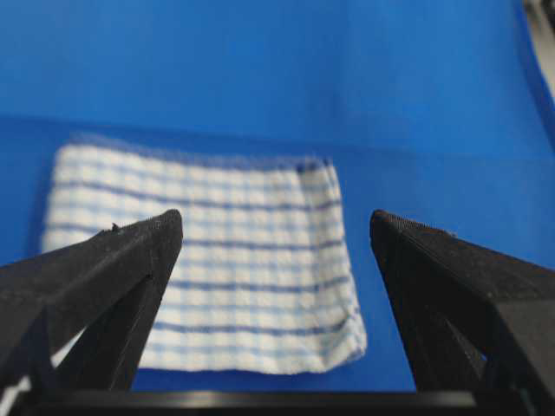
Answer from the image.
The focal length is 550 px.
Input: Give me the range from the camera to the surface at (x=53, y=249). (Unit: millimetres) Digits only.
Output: 305
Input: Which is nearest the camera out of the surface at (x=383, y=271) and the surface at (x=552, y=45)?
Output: surface at (x=383, y=271)
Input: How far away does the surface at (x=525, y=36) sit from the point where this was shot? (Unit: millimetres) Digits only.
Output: 507
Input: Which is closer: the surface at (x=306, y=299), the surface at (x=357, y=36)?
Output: surface at (x=306, y=299)
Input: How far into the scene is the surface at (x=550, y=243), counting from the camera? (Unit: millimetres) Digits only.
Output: 393
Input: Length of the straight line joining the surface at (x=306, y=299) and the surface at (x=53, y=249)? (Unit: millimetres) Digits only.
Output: 147
